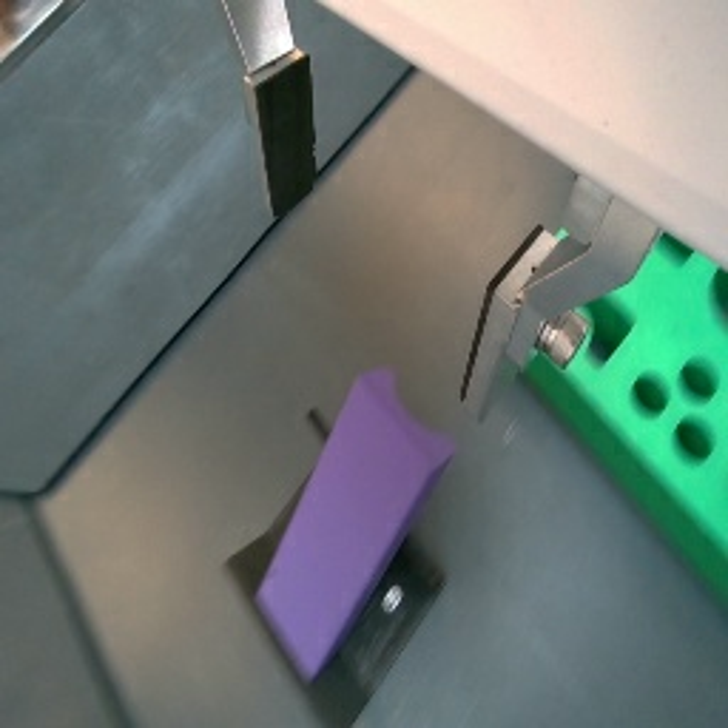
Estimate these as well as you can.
**Compute the norm of the vector from pixel (683, 379) to pixel (137, 35). I need it in inches.**
19.1

**Which has more distance from the camera: pixel (638, 604) or pixel (137, 35)?**
pixel (137, 35)

**Which is further off, pixel (683, 379) or pixel (118, 445)?**
pixel (118, 445)

